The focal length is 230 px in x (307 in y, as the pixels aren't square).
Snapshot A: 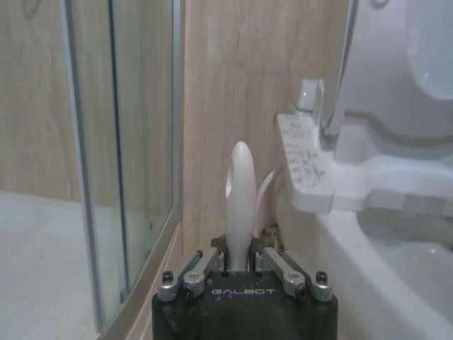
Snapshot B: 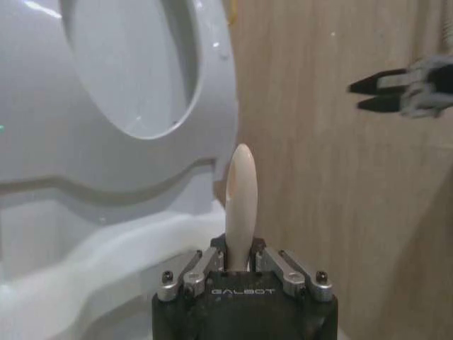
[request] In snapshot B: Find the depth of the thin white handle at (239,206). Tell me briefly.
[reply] Somewhere near 170 millimeters.
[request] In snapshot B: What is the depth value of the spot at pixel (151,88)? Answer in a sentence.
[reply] That's 403 millimeters.
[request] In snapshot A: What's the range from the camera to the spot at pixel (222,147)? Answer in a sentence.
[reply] That's 858 millimeters.
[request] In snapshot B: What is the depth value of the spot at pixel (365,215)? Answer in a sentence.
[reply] It's 614 millimeters away.
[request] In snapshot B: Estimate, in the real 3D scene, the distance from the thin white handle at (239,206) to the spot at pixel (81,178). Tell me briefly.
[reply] Somewhere around 234 millimeters.
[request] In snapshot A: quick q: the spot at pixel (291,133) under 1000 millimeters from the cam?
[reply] yes
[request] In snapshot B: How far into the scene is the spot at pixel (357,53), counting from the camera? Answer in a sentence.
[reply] I'd say 598 millimeters.
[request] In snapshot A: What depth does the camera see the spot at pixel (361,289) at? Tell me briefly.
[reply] Approximately 338 millimeters.
